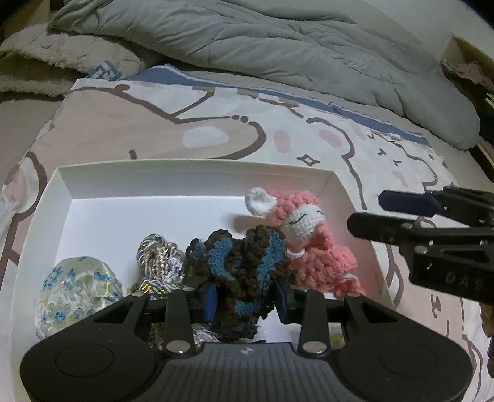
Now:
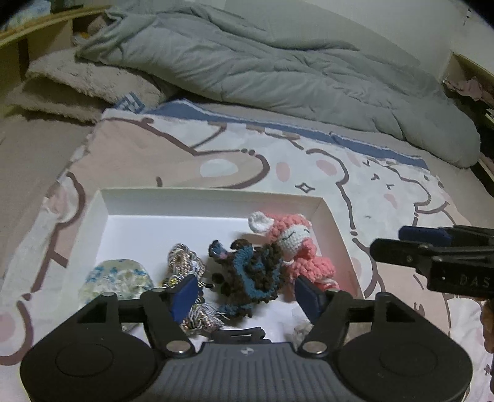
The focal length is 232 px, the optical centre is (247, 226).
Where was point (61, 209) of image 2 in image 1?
[19, 197]
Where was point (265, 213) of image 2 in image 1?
[267, 189]
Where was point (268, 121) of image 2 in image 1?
[262, 87]
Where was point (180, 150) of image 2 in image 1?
[159, 118]
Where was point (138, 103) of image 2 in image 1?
[114, 71]
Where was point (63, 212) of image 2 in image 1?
[22, 200]
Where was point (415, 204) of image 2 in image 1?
[423, 184]
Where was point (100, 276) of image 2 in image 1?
[56, 281]
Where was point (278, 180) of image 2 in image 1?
[277, 151]
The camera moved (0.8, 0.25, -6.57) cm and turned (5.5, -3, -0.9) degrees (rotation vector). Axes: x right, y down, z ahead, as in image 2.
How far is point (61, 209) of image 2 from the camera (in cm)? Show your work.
Match in image 1: (19, 197)
Lens distortion: too large to triangulate
Estimated depth ≈ 24.9 cm
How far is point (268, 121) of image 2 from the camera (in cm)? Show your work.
Match in image 1: (262, 87)
Lens distortion: too large to triangulate
Estimated depth ≈ 54.1 cm
